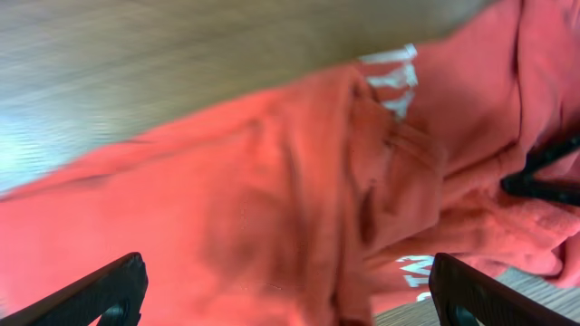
- Depth-wise, how much farther is point (483, 118) than point (203, 119)? [inches] Format: JSON
- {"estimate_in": 1.6}
- Is point (68, 93) further back in the scene than point (302, 289)? Format: JSON
- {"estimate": false}
- How far is point (302, 289) to point (483, 118)? [inches] Format: JSON
- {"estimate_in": 6.9}
- Does point (440, 223) lie farther from the camera than point (346, 186)? Format: JSON
- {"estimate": true}
- camera to point (208, 119) distance pls
[inches] Format: JSON
- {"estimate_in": 6.7}
- I'm wondering how far point (440, 223) is from point (68, 93). [inches] Format: JSON
- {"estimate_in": 9.4}
